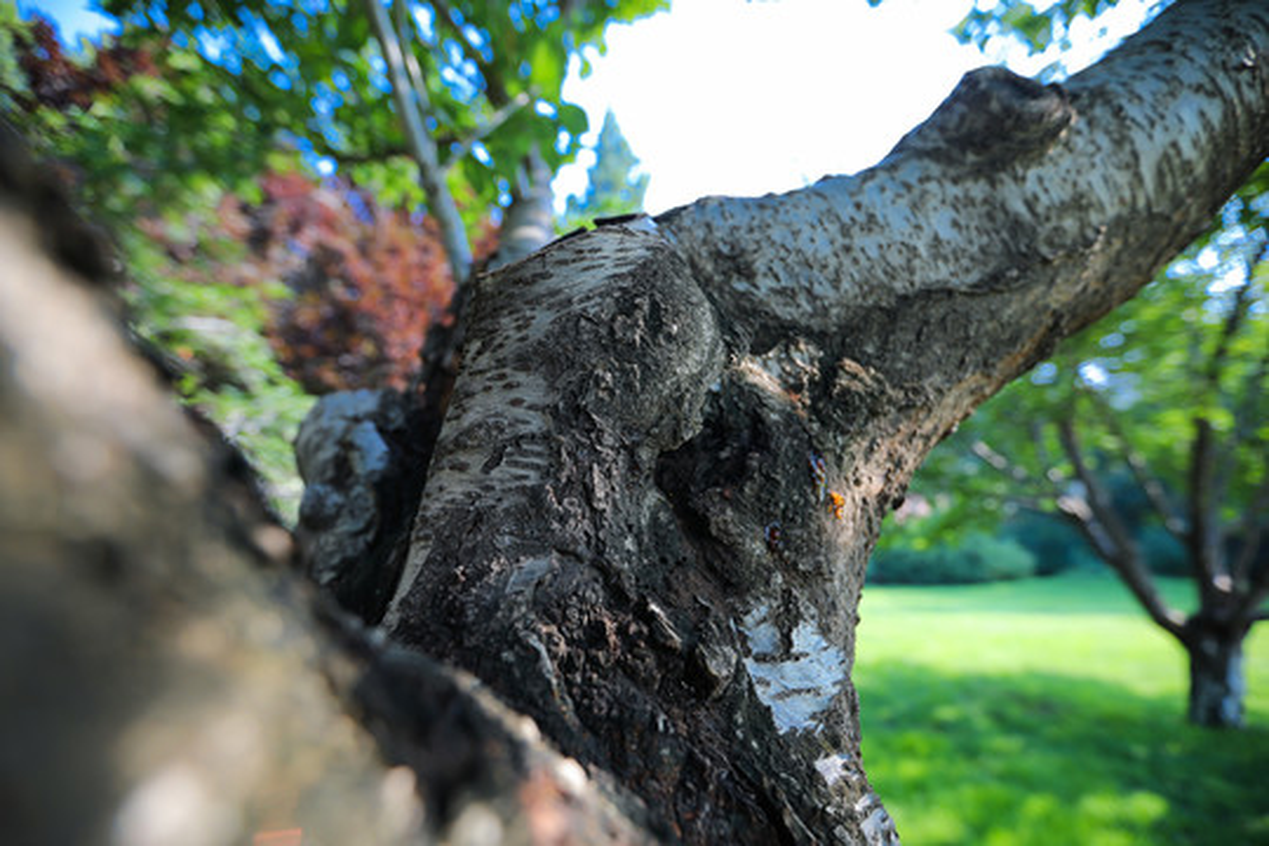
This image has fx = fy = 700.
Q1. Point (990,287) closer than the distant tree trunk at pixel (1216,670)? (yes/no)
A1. yes

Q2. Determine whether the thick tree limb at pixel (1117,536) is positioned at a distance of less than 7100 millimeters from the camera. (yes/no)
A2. yes

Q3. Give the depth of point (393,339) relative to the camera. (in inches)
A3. Depth: 151.9 inches.

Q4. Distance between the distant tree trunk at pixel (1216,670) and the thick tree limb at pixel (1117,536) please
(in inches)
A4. It comes to 30.0 inches.

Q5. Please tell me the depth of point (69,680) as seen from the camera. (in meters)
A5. Somewhere near 0.579 meters.

